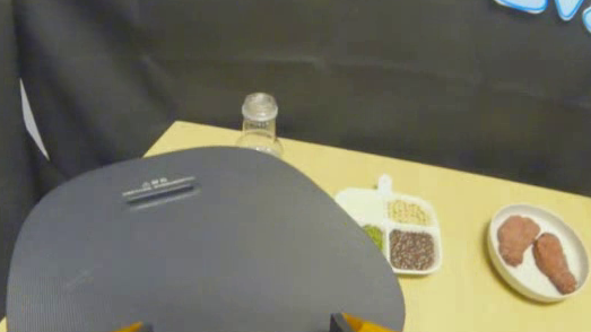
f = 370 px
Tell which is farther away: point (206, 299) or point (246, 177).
point (246, 177)
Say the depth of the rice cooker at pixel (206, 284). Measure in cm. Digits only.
19.3
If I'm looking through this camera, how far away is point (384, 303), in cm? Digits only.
19.1
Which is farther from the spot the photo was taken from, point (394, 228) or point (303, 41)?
point (303, 41)
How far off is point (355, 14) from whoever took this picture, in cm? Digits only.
56.0
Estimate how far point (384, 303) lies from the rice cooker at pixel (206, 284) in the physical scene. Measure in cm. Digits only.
10.4
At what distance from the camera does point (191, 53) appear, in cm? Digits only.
63.9
